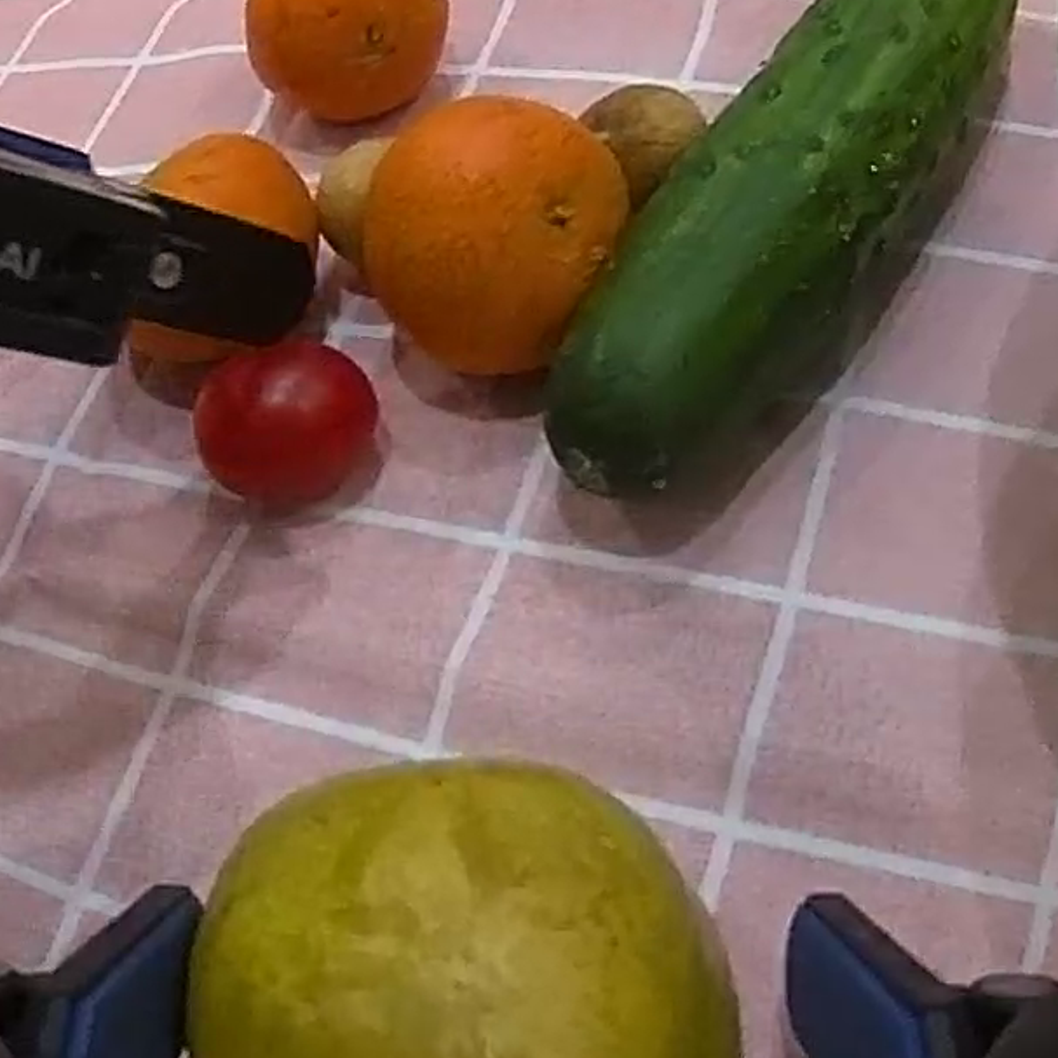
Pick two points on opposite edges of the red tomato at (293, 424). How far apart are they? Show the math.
Real size ≈ 3.0 cm
Endpoints: (197, 449), (375, 404)
Apparent size = √((375 - 197)² + (449 - 404)²) = 184 px
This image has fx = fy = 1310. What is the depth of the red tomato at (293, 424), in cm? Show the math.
Depth = focal length × real size / apparent size = 1310 × 3.0 / 184 = 21.4 cm
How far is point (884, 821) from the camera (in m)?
0.177
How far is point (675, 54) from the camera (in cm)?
26.1
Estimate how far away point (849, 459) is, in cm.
20.6
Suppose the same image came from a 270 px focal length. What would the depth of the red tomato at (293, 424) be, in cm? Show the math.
Depth = focal length × real size / apparent size = 270 × 3.0 / 184 = 4.4 cm
